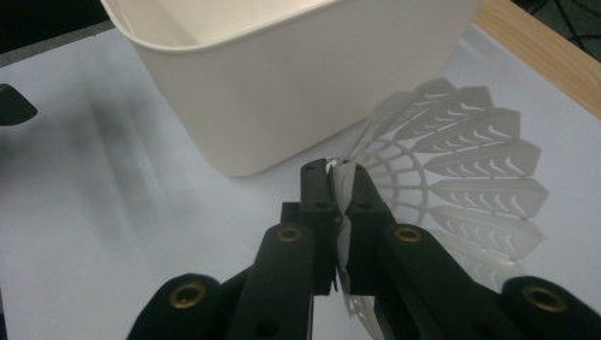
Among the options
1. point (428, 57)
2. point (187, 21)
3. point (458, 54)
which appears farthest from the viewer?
point (458, 54)

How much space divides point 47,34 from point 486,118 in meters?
1.38

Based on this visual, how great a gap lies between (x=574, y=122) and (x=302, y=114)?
26.3cm

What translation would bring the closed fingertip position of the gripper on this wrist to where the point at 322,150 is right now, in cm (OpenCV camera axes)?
(1.1, -2.3, 16.1)

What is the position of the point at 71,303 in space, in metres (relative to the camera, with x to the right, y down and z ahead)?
(-0.165, 0.097, 0.221)

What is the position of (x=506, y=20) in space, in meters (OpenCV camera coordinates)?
(0.255, -0.184, 0.377)

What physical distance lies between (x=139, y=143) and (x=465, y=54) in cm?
33.9

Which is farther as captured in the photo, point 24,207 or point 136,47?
point 24,207

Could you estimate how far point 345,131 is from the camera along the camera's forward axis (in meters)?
0.28

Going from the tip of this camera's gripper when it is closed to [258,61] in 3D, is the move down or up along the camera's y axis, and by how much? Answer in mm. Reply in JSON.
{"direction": "up", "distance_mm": 58}

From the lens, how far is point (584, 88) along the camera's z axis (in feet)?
1.08

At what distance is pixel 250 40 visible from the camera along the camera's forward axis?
5.23 inches

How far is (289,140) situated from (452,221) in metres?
0.12

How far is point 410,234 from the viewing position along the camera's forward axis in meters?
0.07

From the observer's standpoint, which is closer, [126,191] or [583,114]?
[126,191]

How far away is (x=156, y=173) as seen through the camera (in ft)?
0.88

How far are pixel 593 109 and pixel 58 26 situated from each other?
1401 millimetres

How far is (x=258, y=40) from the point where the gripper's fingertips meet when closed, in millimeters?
73

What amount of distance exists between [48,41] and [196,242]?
123.8 cm

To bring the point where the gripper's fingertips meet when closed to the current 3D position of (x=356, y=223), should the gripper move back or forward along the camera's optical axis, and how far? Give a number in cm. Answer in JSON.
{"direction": "back", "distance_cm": 3.7}

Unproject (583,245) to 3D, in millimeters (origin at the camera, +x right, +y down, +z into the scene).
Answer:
(217, 58, 234)

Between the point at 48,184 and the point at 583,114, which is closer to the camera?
the point at 48,184

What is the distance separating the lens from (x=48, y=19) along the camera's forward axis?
1009 millimetres

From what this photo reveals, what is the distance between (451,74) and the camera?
1.020ft

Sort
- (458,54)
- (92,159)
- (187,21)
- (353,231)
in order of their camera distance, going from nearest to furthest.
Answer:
1. (353,231)
2. (92,159)
3. (187,21)
4. (458,54)

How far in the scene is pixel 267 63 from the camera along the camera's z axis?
0.15 meters

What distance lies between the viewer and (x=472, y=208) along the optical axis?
0.15 meters
